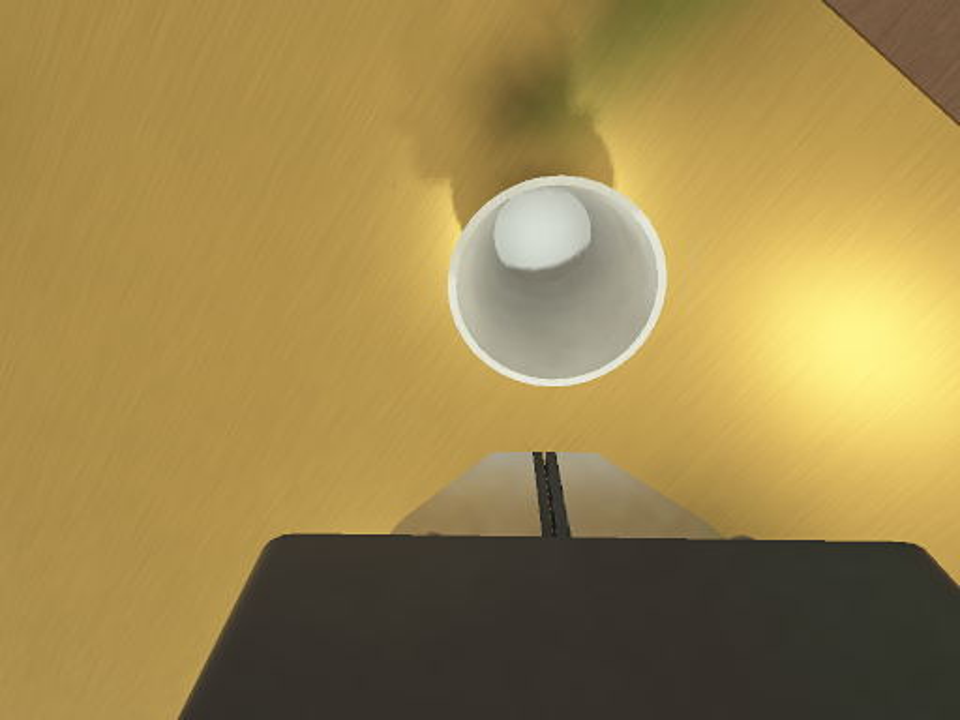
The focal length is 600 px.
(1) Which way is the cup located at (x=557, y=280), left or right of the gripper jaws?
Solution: Right.
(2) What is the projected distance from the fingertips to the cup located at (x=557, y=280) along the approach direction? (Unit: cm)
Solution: Around 20.3 centimetres.
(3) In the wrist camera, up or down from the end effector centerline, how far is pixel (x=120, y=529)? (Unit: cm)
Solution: 20.2 centimetres down.
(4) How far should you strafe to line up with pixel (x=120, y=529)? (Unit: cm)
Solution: 25.6 centimetres to the left.
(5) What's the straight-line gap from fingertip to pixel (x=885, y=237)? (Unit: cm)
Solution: Around 27.8 centimetres.
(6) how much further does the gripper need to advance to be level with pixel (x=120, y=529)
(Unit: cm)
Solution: Around 21.0 centimetres.
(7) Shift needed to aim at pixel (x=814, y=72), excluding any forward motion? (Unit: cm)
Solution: 13.6 centimetres to the right / 7.2 centimetres up.
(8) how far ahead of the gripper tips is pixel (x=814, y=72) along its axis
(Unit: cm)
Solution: Around 20.9 centimetres.
